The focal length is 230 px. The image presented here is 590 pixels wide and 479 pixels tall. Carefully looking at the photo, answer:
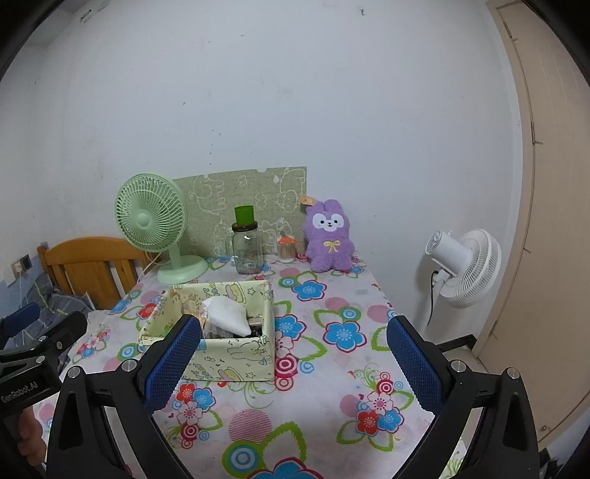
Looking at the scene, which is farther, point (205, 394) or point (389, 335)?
point (205, 394)

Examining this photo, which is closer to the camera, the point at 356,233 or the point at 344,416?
the point at 344,416

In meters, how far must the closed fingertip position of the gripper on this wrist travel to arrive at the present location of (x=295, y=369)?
0.250

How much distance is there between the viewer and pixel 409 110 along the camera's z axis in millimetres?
584

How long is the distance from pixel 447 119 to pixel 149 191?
98.2cm

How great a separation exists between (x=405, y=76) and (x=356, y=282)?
715 mm

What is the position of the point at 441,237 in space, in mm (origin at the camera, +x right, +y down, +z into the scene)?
(463, -48, 601)

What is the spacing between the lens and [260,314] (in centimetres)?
41.9

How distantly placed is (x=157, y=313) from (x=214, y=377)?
0.140 m

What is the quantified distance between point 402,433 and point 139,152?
0.984 metres

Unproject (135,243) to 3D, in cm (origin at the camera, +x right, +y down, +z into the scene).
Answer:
(-42.8, -2.4, 50.9)

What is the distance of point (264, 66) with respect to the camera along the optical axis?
52.4 centimetres

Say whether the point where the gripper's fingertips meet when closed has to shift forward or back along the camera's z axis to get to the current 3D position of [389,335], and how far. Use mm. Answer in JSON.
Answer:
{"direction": "back", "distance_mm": 25}

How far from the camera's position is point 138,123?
22.02 inches

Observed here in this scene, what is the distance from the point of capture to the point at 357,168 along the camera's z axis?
0.669 m

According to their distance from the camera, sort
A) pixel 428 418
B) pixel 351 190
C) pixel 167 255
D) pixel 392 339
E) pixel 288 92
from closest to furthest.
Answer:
pixel 392 339 → pixel 428 418 → pixel 288 92 → pixel 351 190 → pixel 167 255

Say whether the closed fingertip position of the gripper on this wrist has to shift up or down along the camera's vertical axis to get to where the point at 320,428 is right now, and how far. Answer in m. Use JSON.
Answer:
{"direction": "down", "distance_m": 0.192}

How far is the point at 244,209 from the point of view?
1.898ft

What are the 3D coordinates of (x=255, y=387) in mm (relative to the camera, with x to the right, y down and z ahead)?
(-57, 204, 295)

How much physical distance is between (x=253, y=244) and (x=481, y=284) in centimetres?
69.6

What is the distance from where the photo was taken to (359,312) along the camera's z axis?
45.4 cm

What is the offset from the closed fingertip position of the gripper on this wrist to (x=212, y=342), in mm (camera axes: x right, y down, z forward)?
(-106, 80, 134)

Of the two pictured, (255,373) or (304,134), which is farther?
(304,134)

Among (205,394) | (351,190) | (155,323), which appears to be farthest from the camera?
(351,190)

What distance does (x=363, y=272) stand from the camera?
0.613m

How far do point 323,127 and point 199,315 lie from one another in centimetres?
61.2

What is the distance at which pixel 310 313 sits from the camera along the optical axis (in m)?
0.463
